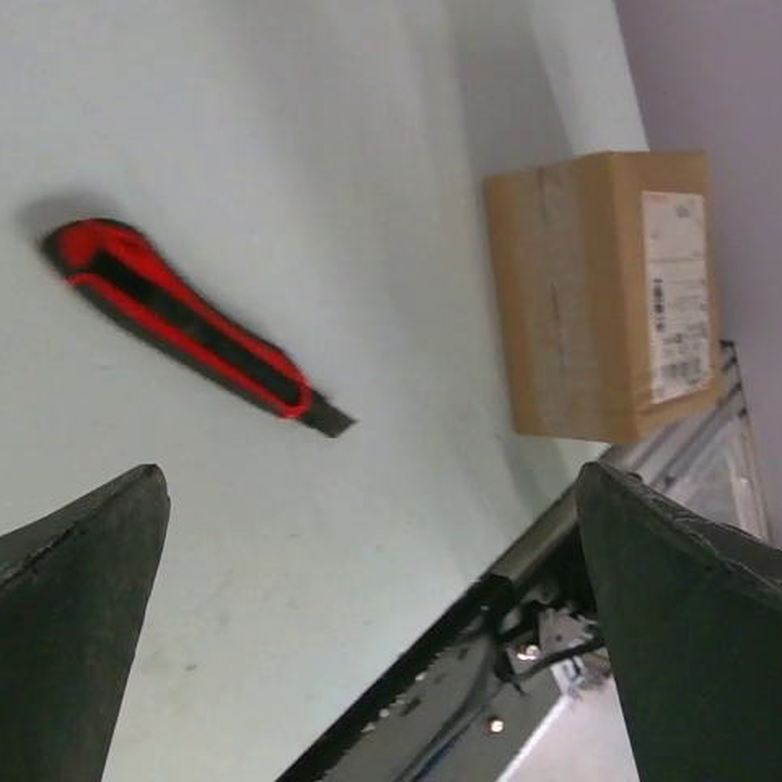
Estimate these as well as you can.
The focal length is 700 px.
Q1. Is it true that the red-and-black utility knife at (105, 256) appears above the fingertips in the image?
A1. Yes.

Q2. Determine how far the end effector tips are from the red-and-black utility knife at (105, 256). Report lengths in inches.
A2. It measures 8.1 inches.

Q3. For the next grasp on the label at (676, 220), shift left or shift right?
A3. Going by the photo, right.

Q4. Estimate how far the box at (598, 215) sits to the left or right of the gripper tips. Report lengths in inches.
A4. My estimate is 5.2 inches right.

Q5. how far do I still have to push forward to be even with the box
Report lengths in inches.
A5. About 10.3 inches.

